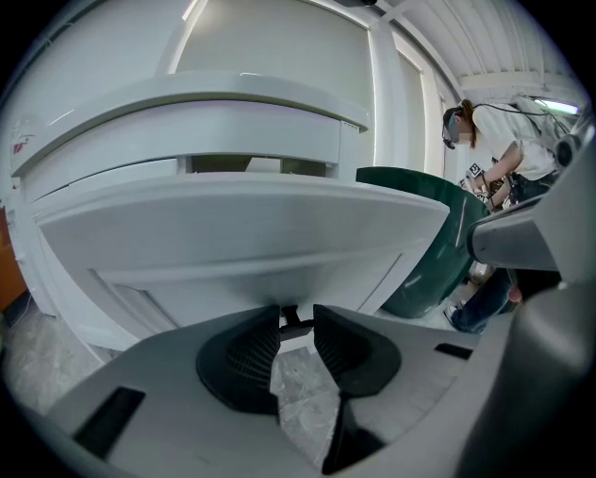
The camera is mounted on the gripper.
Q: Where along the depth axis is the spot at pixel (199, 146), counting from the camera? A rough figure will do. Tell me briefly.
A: 17 centimeters, roughly.
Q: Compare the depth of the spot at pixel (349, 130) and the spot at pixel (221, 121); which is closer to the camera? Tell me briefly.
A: Going with the spot at pixel (221, 121).
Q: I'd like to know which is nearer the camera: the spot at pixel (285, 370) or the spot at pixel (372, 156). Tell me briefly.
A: That would be the spot at pixel (285, 370).
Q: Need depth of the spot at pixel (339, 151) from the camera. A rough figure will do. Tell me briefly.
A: It's roughly 26 centimeters from the lens.
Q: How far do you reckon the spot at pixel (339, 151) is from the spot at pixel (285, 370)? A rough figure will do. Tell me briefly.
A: About 67 centimeters apart.
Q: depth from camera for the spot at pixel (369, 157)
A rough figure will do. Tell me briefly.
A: Close to 100 centimeters.
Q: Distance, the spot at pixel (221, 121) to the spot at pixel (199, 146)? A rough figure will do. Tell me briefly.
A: It comes to 5 centimeters.
